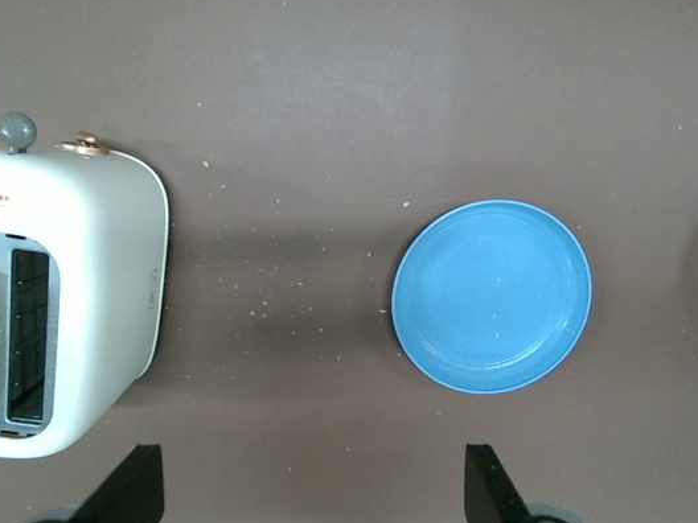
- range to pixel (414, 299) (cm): 51.8
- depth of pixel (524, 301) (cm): 52.7
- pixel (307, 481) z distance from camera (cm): 56.9
